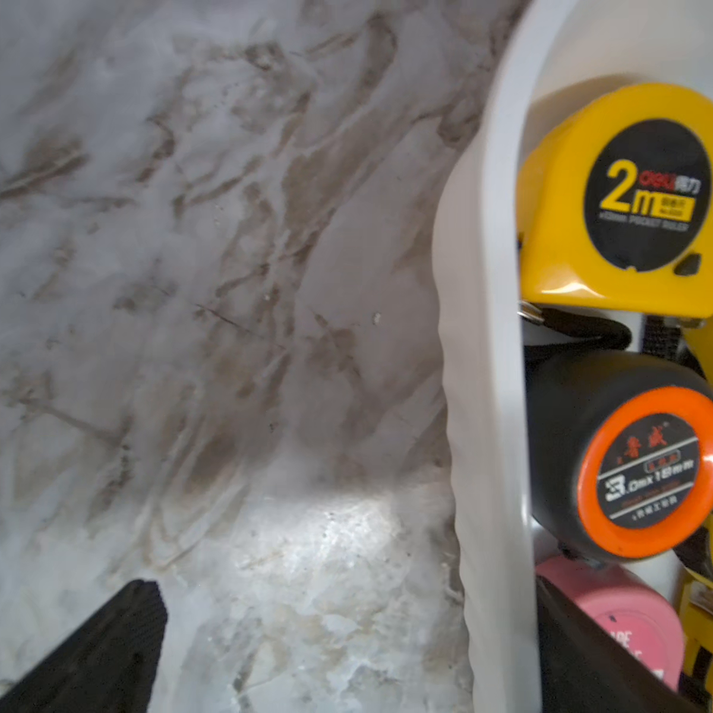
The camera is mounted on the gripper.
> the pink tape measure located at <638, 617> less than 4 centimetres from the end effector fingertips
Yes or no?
no
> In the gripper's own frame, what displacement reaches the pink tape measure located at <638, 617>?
right 9.4 centimetres, down 3.3 centimetres and forward 1.7 centimetres
